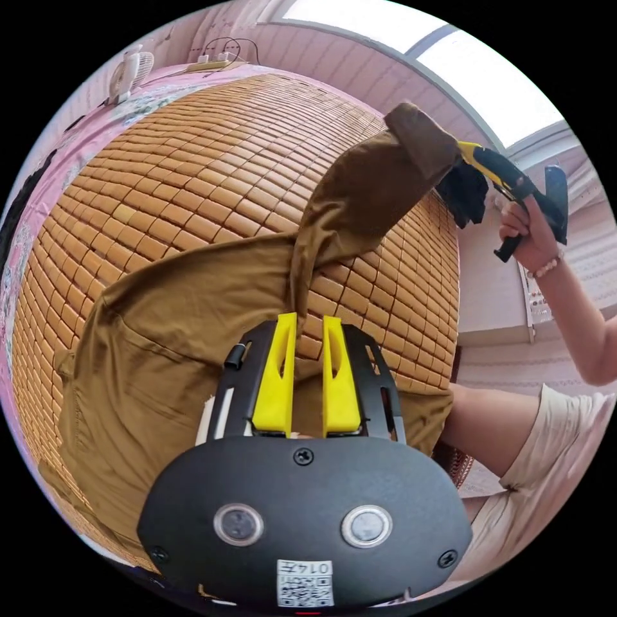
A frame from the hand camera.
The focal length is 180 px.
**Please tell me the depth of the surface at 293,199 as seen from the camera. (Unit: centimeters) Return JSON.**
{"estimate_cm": 24.6}

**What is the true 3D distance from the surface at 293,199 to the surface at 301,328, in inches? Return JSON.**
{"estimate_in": 7.7}

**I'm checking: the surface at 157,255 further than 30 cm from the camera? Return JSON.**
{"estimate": false}

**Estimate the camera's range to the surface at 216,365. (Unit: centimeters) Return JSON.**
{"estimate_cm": 17.8}

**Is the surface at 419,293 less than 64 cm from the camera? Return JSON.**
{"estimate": true}

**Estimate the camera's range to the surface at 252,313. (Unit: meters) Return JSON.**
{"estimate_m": 0.201}

